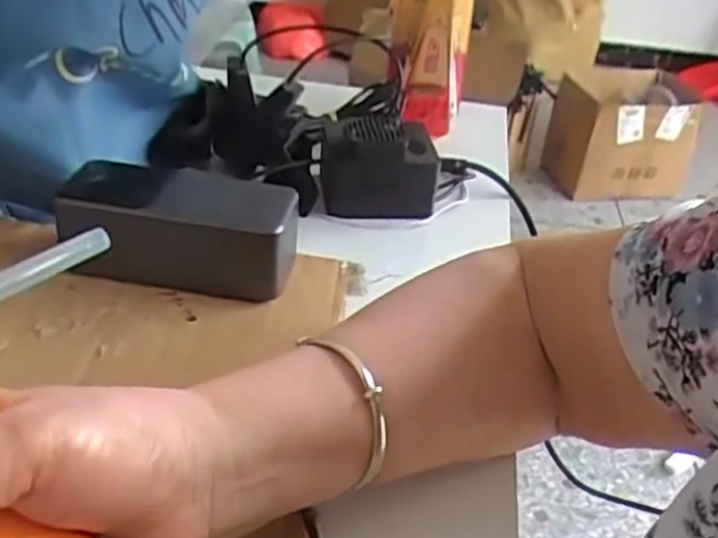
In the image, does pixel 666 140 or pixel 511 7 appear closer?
pixel 666 140

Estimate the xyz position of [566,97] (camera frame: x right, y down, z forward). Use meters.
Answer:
(0.702, -0.580, 2.479)

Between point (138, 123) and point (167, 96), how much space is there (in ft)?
0.102

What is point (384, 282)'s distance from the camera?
17.90 inches

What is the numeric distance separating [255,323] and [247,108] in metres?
0.218

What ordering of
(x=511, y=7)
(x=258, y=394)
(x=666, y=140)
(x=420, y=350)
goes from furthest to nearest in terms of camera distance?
(x=511, y=7)
(x=666, y=140)
(x=420, y=350)
(x=258, y=394)

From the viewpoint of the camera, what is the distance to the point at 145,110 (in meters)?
0.524

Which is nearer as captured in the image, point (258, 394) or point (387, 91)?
point (258, 394)

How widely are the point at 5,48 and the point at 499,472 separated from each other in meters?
0.367

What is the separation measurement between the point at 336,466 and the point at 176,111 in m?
0.341

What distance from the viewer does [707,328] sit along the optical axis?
24.1 cm

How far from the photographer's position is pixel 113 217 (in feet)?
1.310

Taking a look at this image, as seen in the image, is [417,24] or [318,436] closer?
[318,436]

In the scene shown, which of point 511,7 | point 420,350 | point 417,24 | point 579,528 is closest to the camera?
point 420,350

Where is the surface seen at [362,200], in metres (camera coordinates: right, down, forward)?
(0.003, -0.048, 0.507)

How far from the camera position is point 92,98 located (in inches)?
19.08

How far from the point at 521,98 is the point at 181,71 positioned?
1724 mm

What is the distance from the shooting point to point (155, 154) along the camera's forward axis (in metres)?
0.541

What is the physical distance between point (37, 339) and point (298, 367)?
0.178 metres

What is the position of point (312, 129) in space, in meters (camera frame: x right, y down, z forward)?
(-0.036, -0.108, 0.568)

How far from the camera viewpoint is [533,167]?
2393 millimetres

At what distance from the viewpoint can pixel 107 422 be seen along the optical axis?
0.207m

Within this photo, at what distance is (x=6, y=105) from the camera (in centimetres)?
44.3
